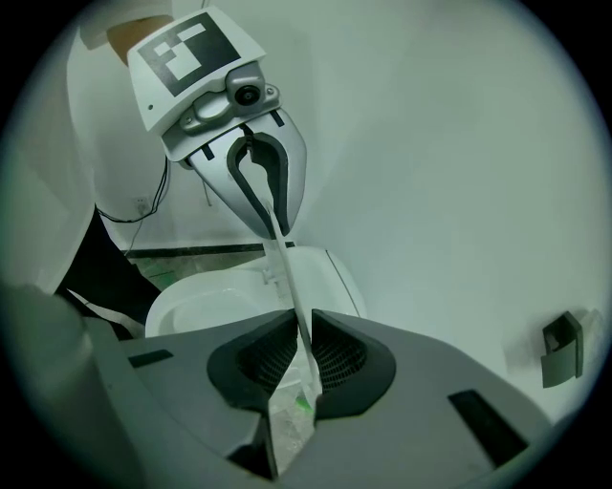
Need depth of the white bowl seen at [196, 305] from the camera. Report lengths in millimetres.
360
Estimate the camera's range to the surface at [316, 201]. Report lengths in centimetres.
89.9
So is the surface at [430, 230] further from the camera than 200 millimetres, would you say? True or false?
true
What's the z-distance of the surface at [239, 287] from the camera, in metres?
0.423
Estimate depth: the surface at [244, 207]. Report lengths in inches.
4.7
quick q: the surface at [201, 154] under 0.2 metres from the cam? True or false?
true
